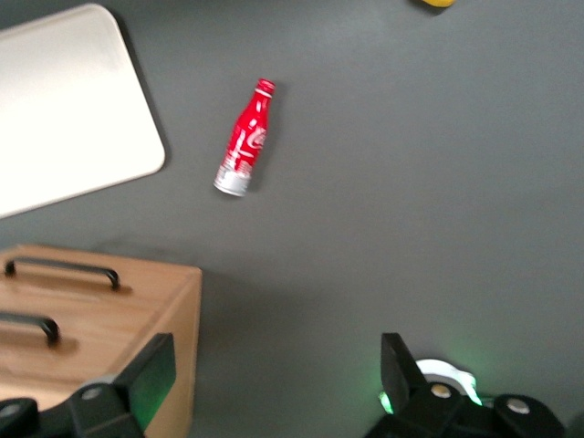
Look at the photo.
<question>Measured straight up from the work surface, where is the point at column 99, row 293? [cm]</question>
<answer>Approx. 14.1 cm</answer>
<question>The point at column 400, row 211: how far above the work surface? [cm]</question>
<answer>Approx. 0.0 cm</answer>
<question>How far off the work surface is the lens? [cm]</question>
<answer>Approx. 61.7 cm</answer>
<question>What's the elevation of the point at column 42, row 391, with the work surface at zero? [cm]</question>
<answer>Approx. 33.3 cm</answer>
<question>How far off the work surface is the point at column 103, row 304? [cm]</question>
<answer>Approx. 16.9 cm</answer>
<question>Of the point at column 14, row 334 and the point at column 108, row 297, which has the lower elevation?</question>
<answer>The point at column 108, row 297</answer>
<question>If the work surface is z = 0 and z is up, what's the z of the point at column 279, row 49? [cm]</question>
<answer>Approx. 0.0 cm</answer>
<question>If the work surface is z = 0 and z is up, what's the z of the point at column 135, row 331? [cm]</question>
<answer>Approx. 22.1 cm</answer>
